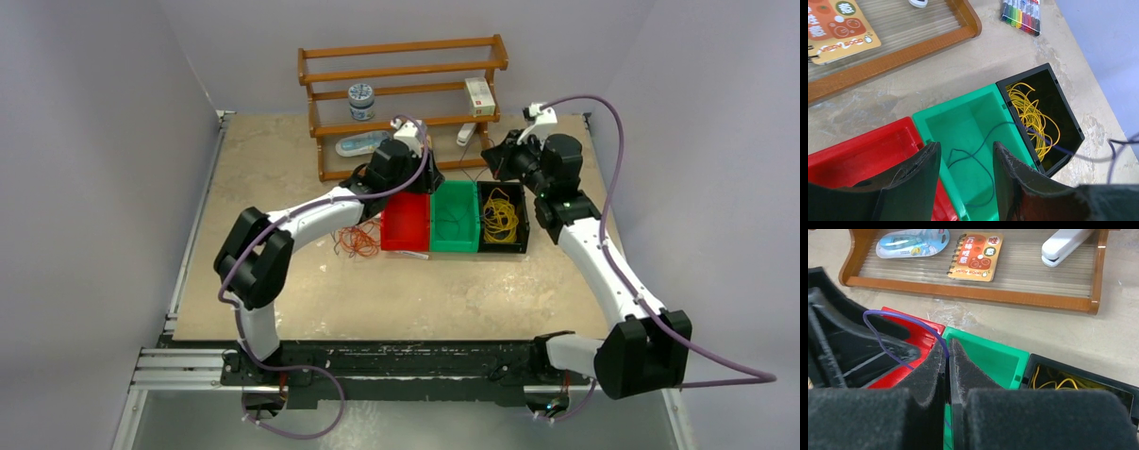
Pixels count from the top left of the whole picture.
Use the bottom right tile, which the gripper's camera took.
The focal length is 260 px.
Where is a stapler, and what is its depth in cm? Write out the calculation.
Position in the image: (1065, 245)
Opposite edges: (1056, 231), (1073, 251)
Size in the image = sqrt((1073 - 1056)^2 + (251 - 231)^2) = 26 px
Physical size ≈ 4.2 cm
Distance = focal length * physical size / size in the image = 260 * 4.2 / 26 = 42.0 cm
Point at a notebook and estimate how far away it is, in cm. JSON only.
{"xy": [976, 257], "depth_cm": 46.5}
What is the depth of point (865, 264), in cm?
59.1
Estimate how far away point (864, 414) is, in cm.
3.2
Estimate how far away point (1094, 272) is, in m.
0.38
